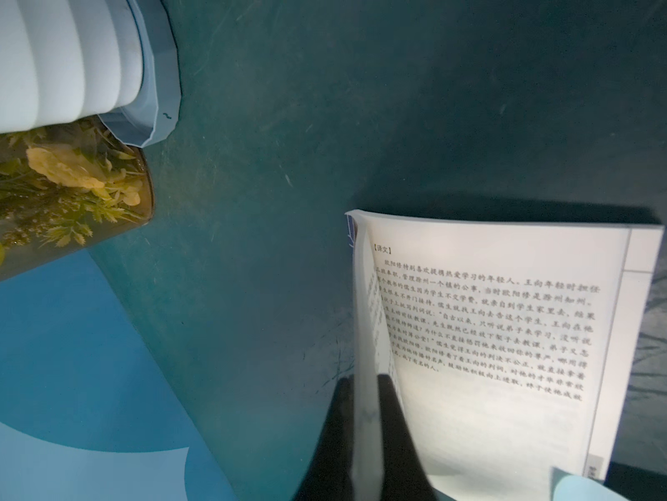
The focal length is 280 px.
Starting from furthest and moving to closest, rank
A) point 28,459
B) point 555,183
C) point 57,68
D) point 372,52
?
point 28,459 > point 57,68 > point 372,52 > point 555,183

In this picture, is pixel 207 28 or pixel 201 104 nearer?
pixel 207 28

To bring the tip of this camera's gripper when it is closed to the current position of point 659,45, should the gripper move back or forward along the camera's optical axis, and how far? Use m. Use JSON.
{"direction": "back", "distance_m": 0.019}

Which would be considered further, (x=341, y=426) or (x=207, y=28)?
(x=207, y=28)

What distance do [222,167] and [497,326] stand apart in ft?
0.70

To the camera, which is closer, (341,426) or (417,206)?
(341,426)

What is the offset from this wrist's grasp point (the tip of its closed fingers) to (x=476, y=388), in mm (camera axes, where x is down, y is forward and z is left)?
(24, 59, -69)

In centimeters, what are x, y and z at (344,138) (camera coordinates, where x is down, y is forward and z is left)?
(-5.7, 15.2, -0.7)

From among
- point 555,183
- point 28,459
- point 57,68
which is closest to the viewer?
point 555,183

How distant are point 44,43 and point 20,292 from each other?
0.55 metres

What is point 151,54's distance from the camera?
19.8 centimetres

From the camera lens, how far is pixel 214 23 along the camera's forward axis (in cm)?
17.7

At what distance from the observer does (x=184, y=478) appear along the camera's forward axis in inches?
23.34

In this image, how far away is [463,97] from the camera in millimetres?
112

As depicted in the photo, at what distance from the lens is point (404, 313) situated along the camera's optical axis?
0.16 m

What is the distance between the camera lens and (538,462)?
14.8 centimetres

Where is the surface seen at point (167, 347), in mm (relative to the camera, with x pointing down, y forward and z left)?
(152, 500, 277)

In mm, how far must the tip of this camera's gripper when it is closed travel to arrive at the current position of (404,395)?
105

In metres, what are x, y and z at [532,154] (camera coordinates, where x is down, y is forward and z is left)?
(-0.035, 0.105, -0.079)

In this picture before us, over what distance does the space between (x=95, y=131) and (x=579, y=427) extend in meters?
0.40

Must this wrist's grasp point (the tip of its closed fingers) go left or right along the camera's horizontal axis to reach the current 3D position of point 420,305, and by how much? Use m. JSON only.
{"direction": "right", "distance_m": 0.038}

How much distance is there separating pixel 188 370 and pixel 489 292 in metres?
0.49

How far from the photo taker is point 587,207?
10.1 centimetres

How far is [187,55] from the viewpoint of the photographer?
20.2 cm

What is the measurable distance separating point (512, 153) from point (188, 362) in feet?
1.67

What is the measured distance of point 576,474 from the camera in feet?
0.45
